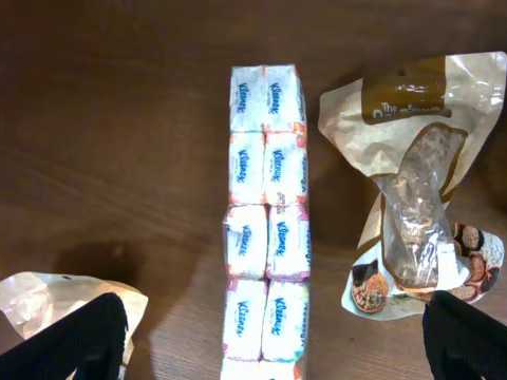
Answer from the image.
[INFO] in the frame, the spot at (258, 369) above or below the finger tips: below
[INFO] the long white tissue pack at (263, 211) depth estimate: 25.2 cm
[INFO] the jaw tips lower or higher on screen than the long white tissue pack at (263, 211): lower
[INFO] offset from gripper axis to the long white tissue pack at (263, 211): left: 1.6 cm, down: 5.2 cm
